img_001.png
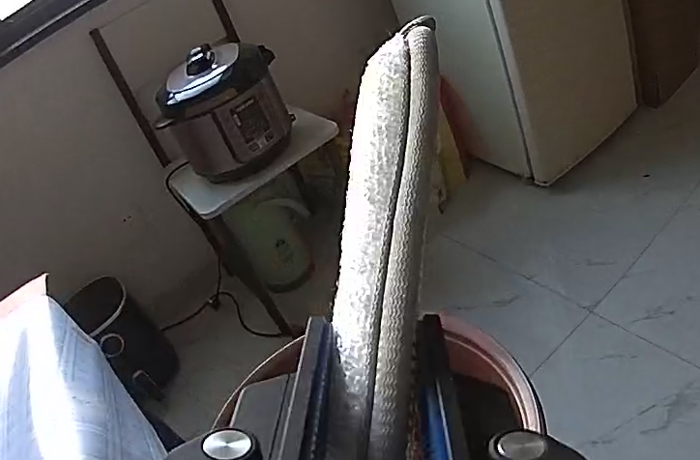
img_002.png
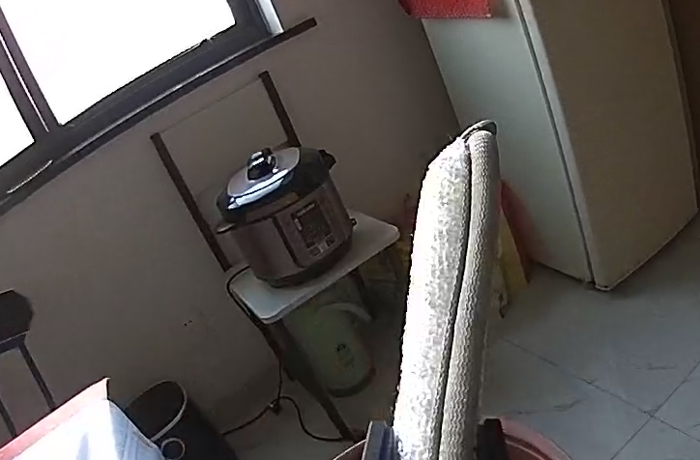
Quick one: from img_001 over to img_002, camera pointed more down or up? up
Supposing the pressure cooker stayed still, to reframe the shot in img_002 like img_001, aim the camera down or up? down
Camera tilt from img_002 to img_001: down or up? down
